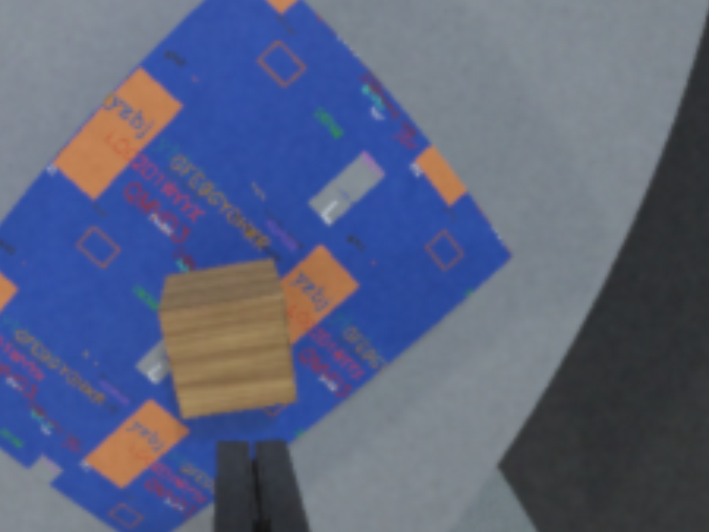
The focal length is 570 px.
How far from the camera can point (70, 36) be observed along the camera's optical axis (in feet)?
0.615

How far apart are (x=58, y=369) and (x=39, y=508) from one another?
0.115 metres

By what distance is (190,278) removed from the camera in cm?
18.6

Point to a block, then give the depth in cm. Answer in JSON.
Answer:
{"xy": [228, 338], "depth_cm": 16.5}

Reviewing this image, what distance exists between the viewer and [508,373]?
0.925 feet

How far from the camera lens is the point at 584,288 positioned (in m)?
0.277

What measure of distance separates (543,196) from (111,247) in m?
0.188

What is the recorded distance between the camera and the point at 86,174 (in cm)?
17.5

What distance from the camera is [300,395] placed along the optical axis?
22.1 cm

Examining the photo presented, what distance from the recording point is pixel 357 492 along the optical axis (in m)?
0.285

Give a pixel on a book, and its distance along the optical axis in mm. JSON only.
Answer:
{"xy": [200, 193], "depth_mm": 187}

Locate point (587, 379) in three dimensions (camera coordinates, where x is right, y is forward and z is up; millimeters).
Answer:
(299, 667, -128)

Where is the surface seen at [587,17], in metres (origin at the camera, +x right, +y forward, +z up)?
(0.112, 0.234, 0.115)

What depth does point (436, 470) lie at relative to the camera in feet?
0.959
